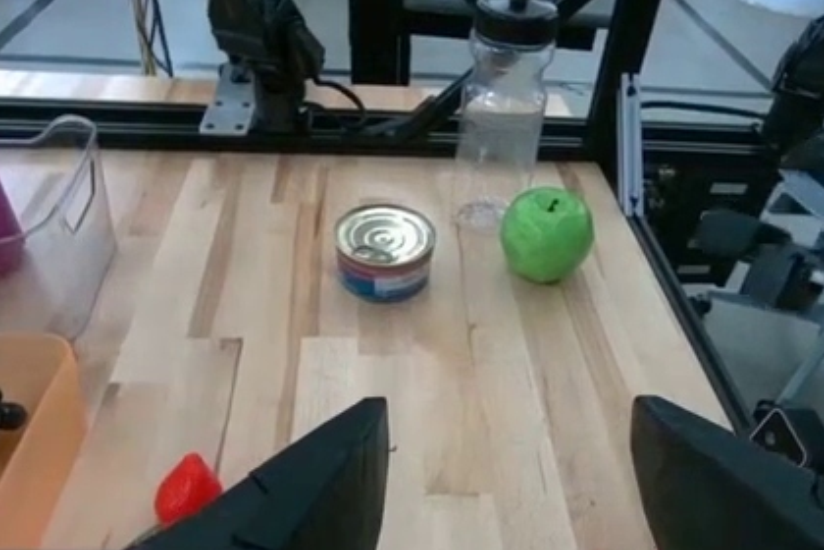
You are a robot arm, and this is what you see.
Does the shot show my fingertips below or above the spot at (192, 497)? Above
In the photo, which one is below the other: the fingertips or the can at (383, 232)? The fingertips
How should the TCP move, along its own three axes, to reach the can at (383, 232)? 7.3cm left / 6.8cm down / 42.9cm forward
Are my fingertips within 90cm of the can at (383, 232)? Yes
